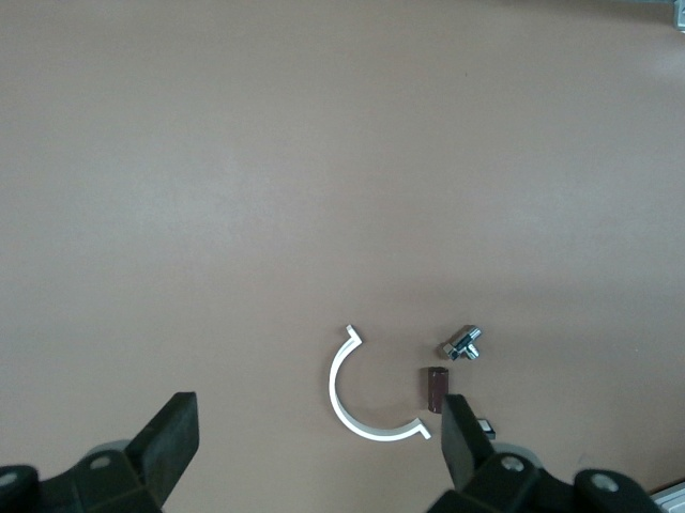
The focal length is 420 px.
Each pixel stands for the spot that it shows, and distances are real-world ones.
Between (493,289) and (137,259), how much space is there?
1.718 ft

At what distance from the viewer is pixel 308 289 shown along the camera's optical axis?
0.607m

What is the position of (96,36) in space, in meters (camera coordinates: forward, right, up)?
(0.584, -0.354, 0.319)

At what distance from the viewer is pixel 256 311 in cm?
60.7

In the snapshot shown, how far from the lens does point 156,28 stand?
586 mm

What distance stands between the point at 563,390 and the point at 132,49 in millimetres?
808

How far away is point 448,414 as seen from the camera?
143mm

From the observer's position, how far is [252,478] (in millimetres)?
617

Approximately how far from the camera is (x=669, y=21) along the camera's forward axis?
0.604 metres

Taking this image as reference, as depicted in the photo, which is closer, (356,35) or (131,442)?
(131,442)

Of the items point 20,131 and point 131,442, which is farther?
point 20,131

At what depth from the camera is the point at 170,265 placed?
23.64 inches

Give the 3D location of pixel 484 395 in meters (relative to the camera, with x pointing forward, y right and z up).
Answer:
(0.621, 0.208, -0.203)

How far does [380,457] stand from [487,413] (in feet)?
0.573

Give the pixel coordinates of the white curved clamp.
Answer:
[334,390]

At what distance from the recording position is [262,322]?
60.8 cm

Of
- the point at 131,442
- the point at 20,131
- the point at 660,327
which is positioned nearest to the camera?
the point at 131,442

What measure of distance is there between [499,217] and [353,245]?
0.218 meters
